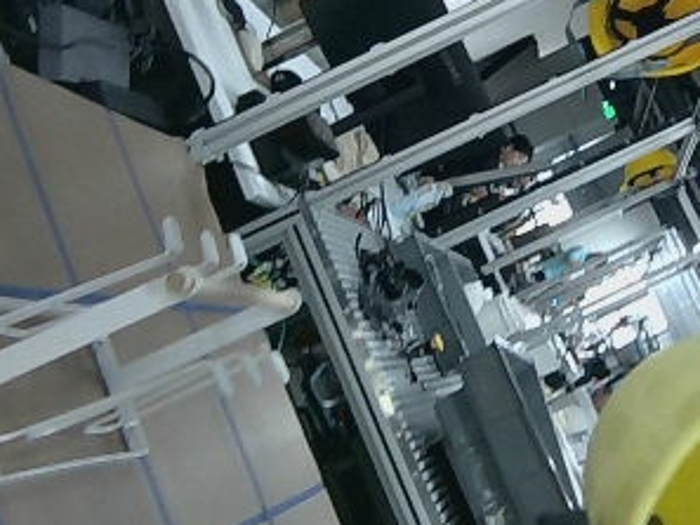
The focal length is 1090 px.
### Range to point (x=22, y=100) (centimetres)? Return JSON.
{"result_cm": 107}

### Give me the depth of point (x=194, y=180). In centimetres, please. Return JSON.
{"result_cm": 145}

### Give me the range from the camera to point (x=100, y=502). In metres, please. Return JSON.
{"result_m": 0.88}

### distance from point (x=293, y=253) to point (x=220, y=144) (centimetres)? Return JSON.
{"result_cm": 62}

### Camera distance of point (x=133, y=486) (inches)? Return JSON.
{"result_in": 37}

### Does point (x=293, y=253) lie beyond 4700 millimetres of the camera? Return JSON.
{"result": false}

